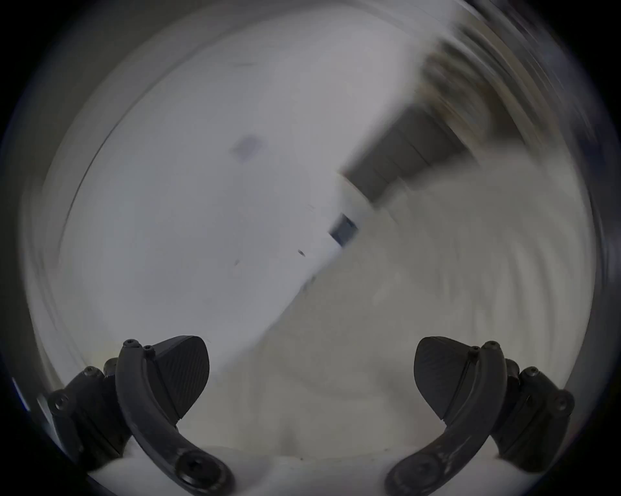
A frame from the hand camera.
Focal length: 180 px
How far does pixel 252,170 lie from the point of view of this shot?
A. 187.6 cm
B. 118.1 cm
B
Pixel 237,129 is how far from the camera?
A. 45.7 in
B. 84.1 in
A
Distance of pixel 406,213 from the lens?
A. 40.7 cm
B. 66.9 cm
B
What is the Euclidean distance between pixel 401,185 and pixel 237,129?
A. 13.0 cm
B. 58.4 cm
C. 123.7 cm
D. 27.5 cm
C
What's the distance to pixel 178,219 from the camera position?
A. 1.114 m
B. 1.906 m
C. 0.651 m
A
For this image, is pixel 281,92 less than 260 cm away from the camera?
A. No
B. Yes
B
